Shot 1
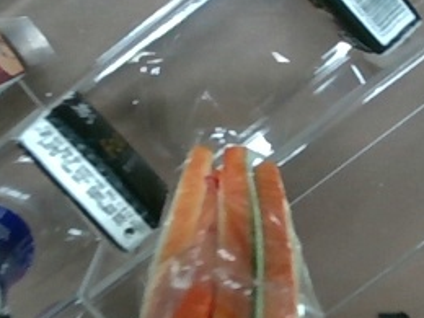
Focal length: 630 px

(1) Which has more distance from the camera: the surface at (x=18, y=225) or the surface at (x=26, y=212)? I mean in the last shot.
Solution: surface at (x=26, y=212)
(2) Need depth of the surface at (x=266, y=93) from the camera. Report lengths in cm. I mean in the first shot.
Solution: 42.2
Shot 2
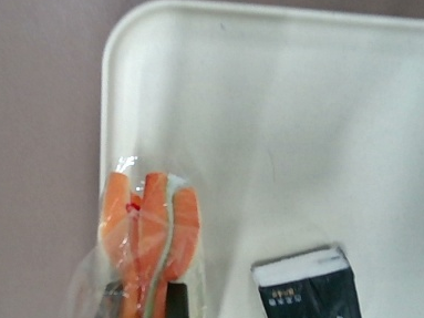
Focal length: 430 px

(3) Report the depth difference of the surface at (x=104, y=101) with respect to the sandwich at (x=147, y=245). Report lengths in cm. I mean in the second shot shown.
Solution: 6.2
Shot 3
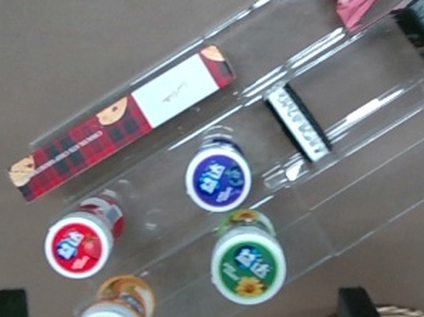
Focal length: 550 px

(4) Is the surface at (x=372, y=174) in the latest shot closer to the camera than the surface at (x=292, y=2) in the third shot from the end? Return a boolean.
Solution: False
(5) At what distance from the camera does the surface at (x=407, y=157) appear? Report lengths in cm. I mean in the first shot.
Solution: 42.9
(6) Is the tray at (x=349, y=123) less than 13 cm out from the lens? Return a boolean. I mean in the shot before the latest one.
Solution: False
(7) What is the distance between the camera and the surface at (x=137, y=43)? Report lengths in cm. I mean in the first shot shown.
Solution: 41.6
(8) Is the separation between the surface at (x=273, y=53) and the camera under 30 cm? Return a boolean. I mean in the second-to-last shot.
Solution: True
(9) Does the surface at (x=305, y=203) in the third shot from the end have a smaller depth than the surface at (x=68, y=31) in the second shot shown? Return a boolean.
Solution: False
